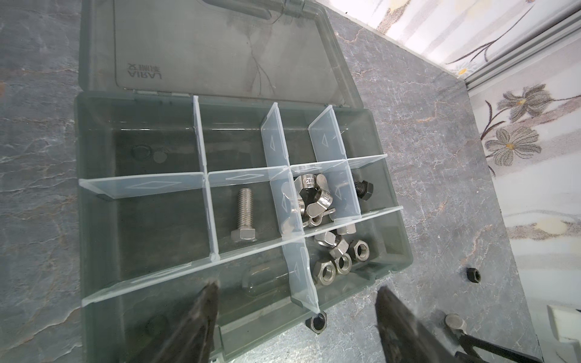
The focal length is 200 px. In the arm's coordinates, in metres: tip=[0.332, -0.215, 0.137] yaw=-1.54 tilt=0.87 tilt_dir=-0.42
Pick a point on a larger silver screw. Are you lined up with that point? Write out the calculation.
Larger silver screw: pixel (245, 233)
Spot straight below the gripper: (236, 270)
Gap right in the image ≈ 0.001 m
Gap up in the image ≈ 0.032 m
Image right, in the arm's axes = (cos(yaw), sin(yaw)) = (cos(-1.54), sin(-1.54)) = (0.031, -1.000)
Image up, in the arm's axes = (-sin(yaw), cos(yaw)) = (1.000, 0.031)
Move = gap right * image right + gap up * image up = 0.001 * (0.031, -1.000) + 0.032 * (1.000, 0.031) = (0.032, 0.000) m
New position = tip + move = (0.332, -0.215) + (0.032, 0.000) = (0.364, -0.215) m
Length of the move = sqrt(0.032^2 + 0.000^2) = 0.032 m
Lined up (within 0.02 m)? 0.032 >= 0.02, so no
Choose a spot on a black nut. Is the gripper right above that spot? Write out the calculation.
Black nut: pixel (473, 274)
Spot straight below the gripper: (236, 270)
Gap right in the image ≈ 0.416 m
Gap up in the image ≈ -0.029 m
Image right, in the arm's axes = (cos(yaw), sin(yaw)) = (cos(-1.54), sin(-1.54)) = (0.031, -1.000)
Image up, in the arm's axes = (-sin(yaw), cos(yaw)) = (1.000, 0.031)
Move = gap right * image right + gap up * image up = 0.416 * (0.031, -1.000) + (-0.029) * (1.000, 0.031) = (-0.016, -0.417) m
New position = tip + move = (0.332, -0.215) + (-0.016, -0.417) = (0.316, -0.632) m
Length of the move = sqrt((-0.016)^2 + (-0.417)^2) = 0.417 m
Lined up (within 0.02 m)? 0.417 >= 0.02, so no
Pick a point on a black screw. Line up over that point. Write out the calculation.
Black screw: pixel (364, 187)
Spot straight below the gripper: (236, 270)
Gap right in the image ≈ 0.159 m
Gap up in the image ≈ 0.091 m
Image right, in the arm's axes = (cos(yaw), sin(yaw)) = (cos(-1.54), sin(-1.54)) = (0.031, -1.000)
Image up, in the arm's axes = (-sin(yaw), cos(yaw)) = (1.000, 0.031)
Move = gap right * image right + gap up * image up = 0.159 * (0.031, -1.000) + 0.091 * (1.000, 0.031) = (0.096, -0.156) m
New position = tip + move = (0.332, -0.215) + (0.096, -0.156) = (0.428, -0.371) m
Length of the move = sqrt(0.096^2 + (-0.156)^2) = 0.183 m
Lined up before moving (within 0.02 m)? 0.183 >= 0.02, so no
